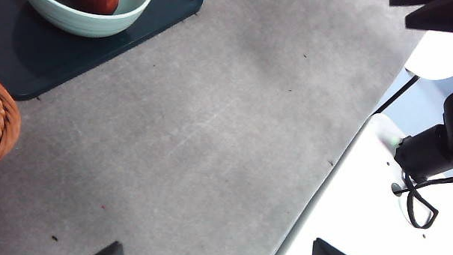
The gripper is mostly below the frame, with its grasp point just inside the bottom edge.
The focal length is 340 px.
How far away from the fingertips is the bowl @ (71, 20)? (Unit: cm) I estimate 25.8 centimeters.
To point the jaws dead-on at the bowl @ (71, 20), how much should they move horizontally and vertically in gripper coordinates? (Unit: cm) It's 12.5 centimeters to the left and 8.6 centimeters up.
